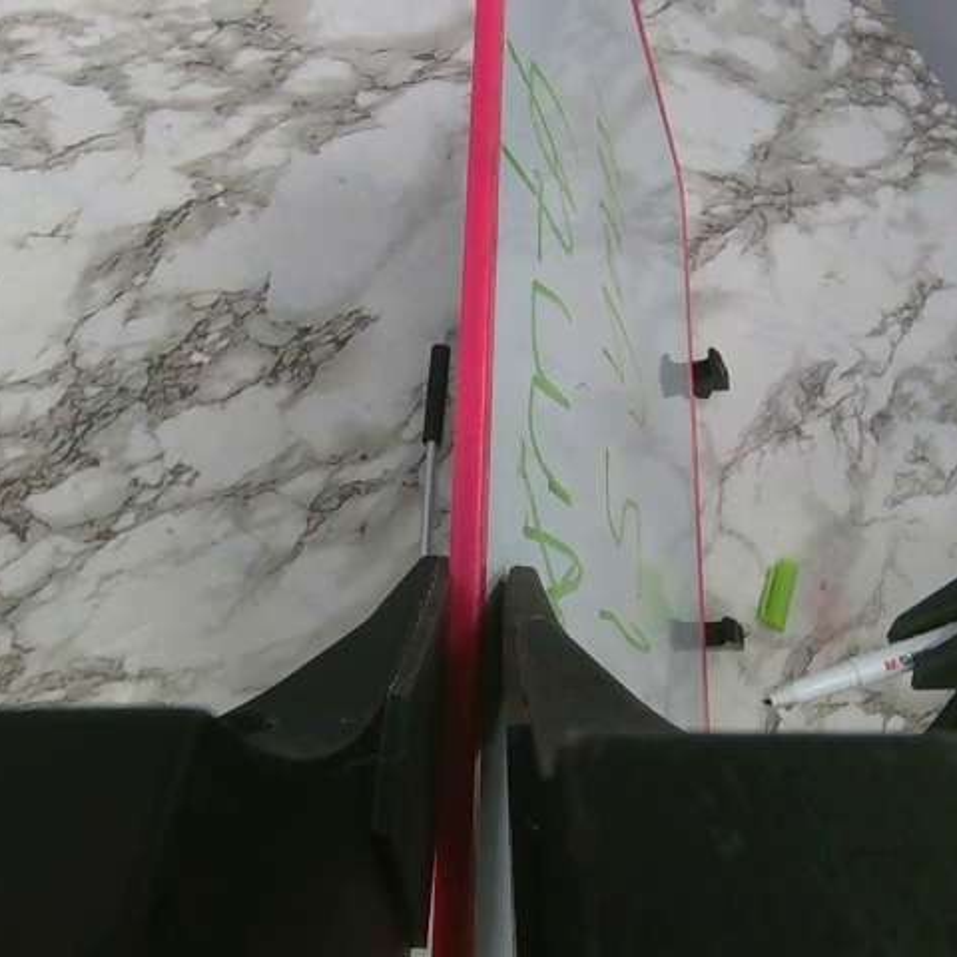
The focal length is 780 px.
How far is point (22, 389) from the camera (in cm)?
33.7
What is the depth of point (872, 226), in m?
0.567
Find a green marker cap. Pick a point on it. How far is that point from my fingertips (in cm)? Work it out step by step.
Where the fingertips would meet: pixel (470, 586), depth ≈ 14.9 cm
Green marker cap: pixel (780, 587), depth ≈ 44.5 cm
Forward = object depth - fingertip depth = 44.5 - 14.9 = 29.6 cm
Right of the fingertips ≈ 16.4 cm
Down from the fingertips ≈ 3.8 cm
Total distance = √(forward² + right² + down²) = √(29.6² + 16.4² + 3.8²) = 34.1 cm
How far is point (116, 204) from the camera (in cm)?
37.3
